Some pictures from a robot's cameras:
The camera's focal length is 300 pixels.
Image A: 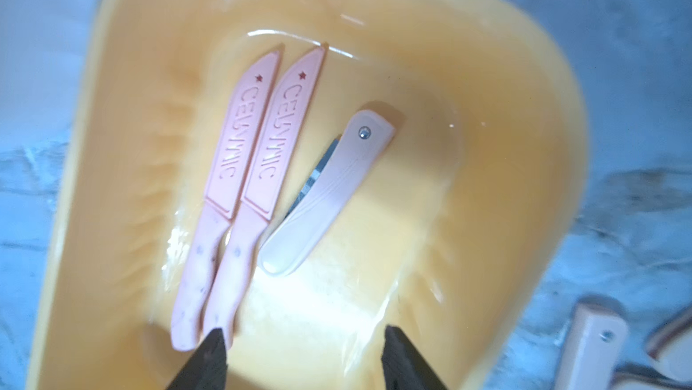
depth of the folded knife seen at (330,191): 15.1 cm.
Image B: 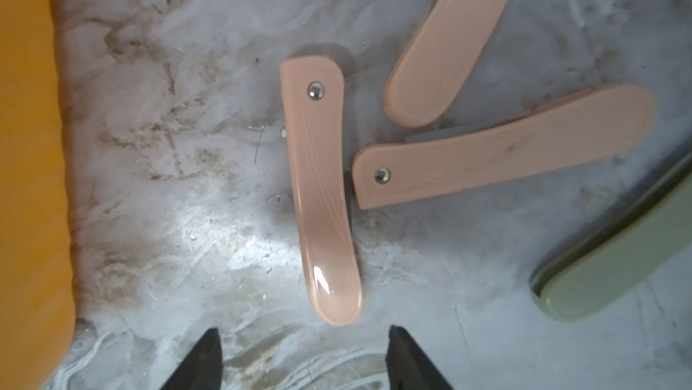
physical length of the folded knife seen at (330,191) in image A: 9.8 cm.
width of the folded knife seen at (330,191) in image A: 1.9 cm.
